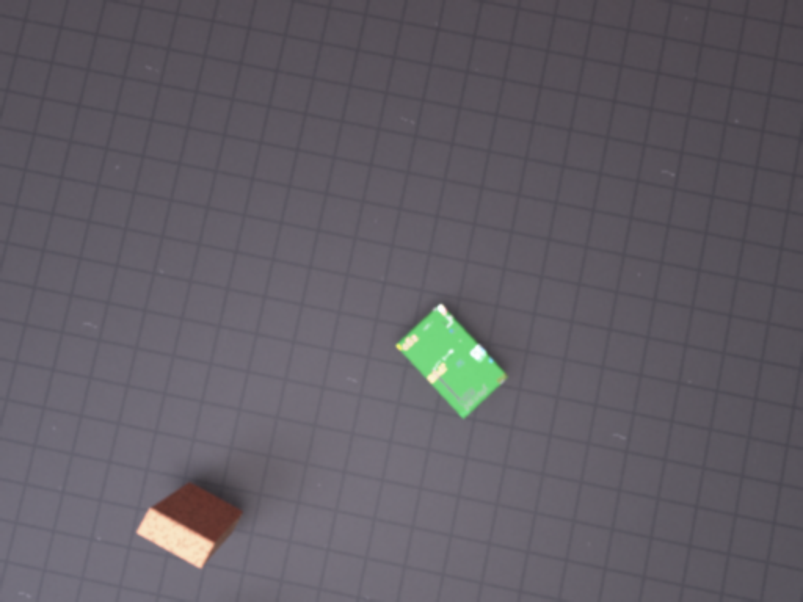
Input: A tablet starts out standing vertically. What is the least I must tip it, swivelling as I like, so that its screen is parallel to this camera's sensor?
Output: 86°
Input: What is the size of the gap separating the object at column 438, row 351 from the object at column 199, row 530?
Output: 15 cm
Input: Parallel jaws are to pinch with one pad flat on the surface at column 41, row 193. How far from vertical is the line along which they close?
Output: 0°
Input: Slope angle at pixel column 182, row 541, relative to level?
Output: 0°
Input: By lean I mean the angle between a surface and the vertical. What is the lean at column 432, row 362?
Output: 90°
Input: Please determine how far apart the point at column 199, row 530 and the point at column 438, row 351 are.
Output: 17 cm
